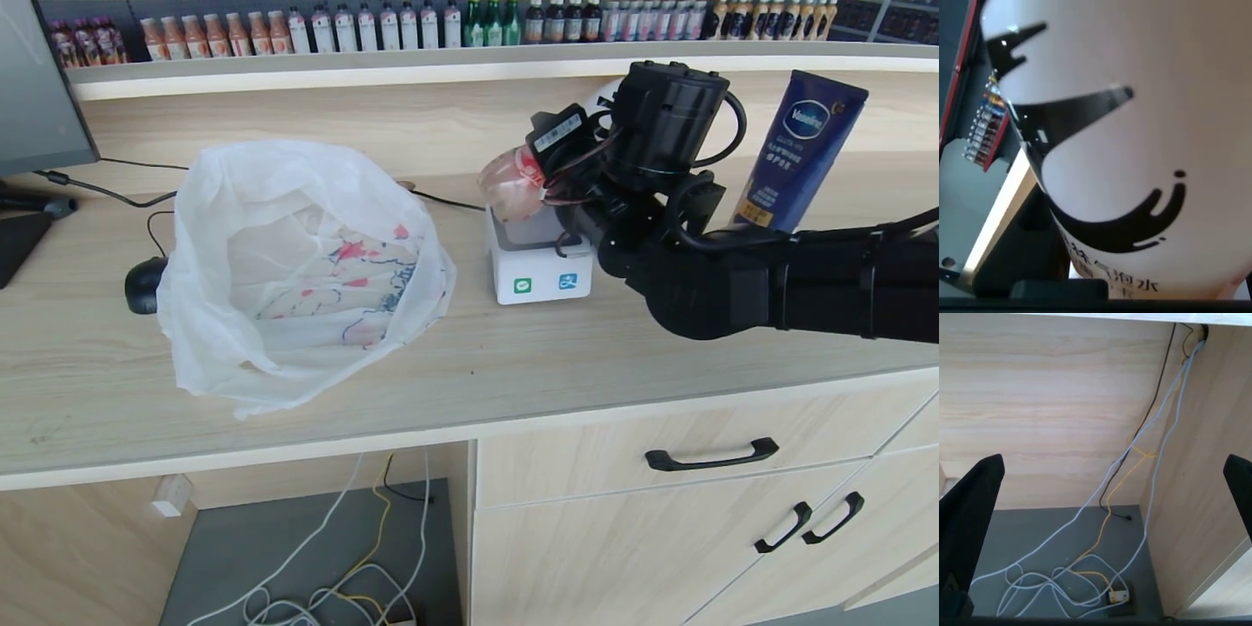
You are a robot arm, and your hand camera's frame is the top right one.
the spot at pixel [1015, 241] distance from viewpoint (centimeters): 8.1
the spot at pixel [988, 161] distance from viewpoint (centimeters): 239.5
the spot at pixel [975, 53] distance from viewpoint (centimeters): 202.9
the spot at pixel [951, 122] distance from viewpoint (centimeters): 235.3
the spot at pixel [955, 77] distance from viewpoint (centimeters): 208.4
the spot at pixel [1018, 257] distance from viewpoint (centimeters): 7.7
